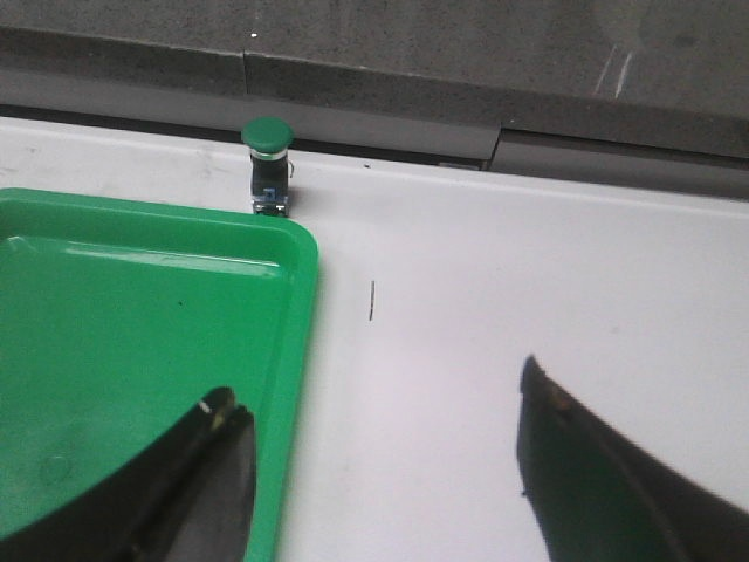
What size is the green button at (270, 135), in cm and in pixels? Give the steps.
True size ≈ 3.8 cm
Opposite edges: (241, 135), (293, 135)
Size in the image = 293 - 241 = 52 px
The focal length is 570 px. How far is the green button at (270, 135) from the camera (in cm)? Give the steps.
Depth = focal length * true size / size in the image = 570 * 3.8 / 52 = 41.7 cm
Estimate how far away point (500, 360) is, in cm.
41.8
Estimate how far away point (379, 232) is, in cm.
48.9
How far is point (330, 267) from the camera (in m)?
0.456
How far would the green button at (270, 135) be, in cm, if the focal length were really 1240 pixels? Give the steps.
Depth = focal length * true size / size in the image = 1240 * 3.8 / 52 = 90.6 cm
